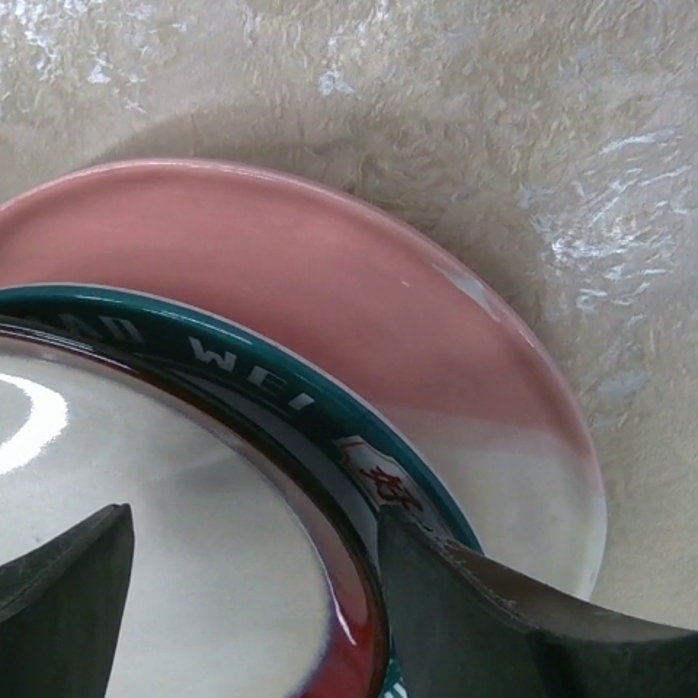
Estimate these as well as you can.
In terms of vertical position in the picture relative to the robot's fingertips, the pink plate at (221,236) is further up.
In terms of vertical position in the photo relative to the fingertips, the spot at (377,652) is further down.
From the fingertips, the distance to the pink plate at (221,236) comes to 0.07 m.
